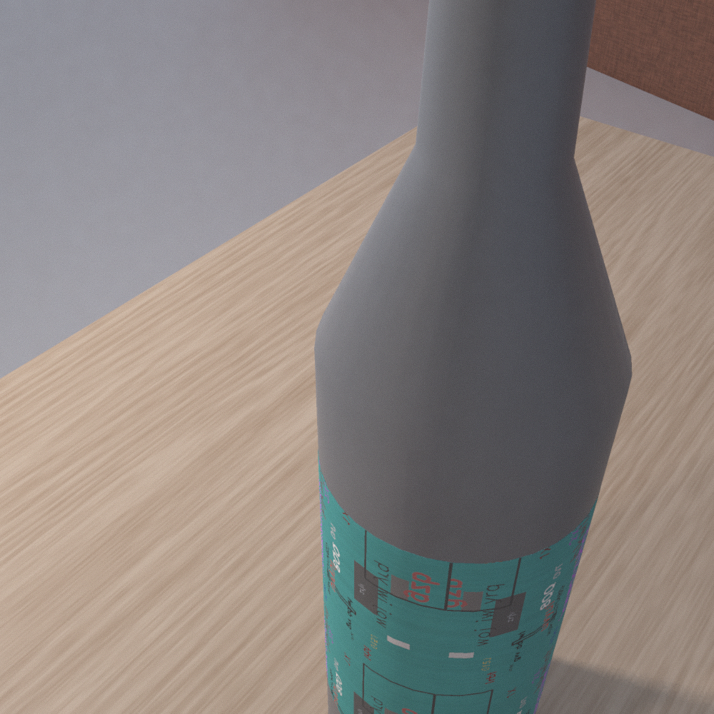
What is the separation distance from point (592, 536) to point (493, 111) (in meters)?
0.284

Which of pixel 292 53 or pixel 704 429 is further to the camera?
pixel 292 53

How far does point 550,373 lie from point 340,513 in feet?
0.231

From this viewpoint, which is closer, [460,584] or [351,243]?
[460,584]

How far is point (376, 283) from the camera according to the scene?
0.181m

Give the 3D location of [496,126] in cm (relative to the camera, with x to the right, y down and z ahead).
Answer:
(2.5, -4.2, 15.4)

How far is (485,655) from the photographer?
230 millimetres

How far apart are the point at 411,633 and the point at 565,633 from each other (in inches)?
6.07

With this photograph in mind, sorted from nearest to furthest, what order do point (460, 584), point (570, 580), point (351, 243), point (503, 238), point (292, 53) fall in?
point (503, 238)
point (460, 584)
point (570, 580)
point (351, 243)
point (292, 53)

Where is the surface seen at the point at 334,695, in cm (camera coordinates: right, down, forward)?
(-0.8, 11.4, 28.8)

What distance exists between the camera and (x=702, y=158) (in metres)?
0.670

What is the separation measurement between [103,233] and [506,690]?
222.4 centimetres

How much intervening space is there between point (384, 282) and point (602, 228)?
0.451 metres

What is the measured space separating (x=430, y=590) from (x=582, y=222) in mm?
97

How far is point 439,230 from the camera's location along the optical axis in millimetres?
168

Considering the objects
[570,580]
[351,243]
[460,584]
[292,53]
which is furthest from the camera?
[292,53]

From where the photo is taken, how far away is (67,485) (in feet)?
1.364

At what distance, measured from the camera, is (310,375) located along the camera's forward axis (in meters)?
0.477

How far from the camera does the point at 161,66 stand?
124.60 inches

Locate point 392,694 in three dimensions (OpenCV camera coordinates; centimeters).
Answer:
(1.0, 9.9, 25.0)

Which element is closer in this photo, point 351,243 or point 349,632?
point 349,632

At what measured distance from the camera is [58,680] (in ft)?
1.114

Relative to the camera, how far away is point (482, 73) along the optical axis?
5.89 inches
